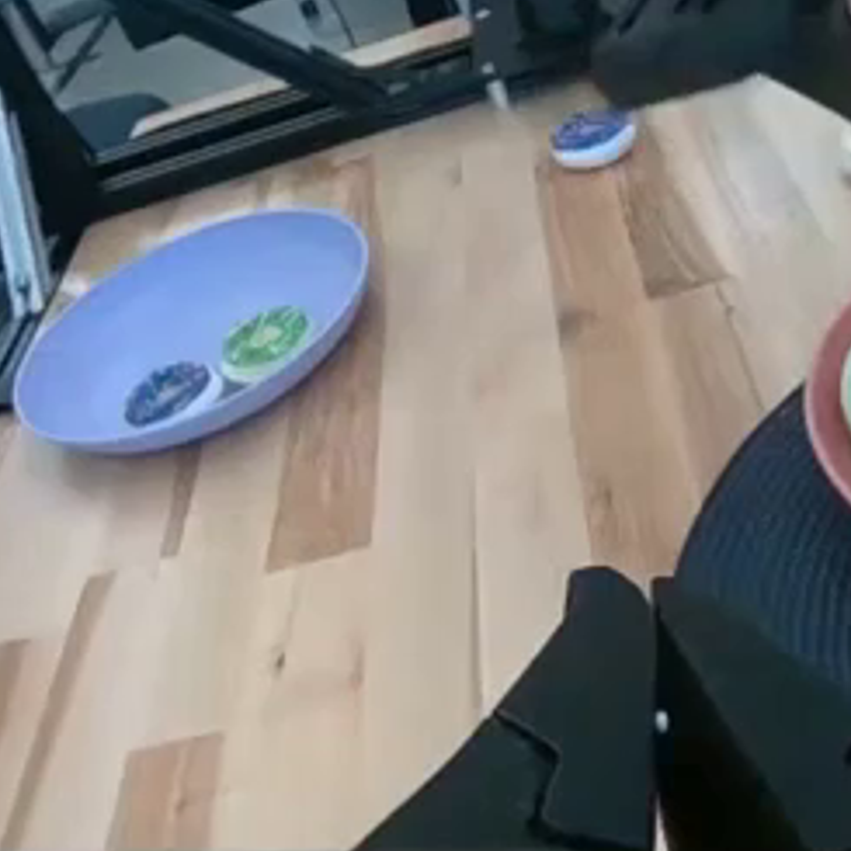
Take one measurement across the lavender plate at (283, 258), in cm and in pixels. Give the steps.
Actual size ≈ 18.9 cm
Edges: (26, 421), (367, 250)
Size in the image = √((367 - 26)² + (421 - 250)²) = 381 px
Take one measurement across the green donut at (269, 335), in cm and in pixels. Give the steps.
Actual size ≈ 5.0 cm
Edges: (223, 373), (304, 312)
Size in the image = √((304 - 223)² + (373 - 312)²) = 101 px
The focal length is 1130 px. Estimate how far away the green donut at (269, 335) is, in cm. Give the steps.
Depth = focal length × actual size / size in the image = 1130 × 5.0 / 101 = 55.9 cm
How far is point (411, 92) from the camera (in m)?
0.756
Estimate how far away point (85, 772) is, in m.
0.395
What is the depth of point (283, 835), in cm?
35.0
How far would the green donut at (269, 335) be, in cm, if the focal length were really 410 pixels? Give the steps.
Depth = focal length × actual size / size in the image = 410 × 5.0 / 101 = 20.3 cm
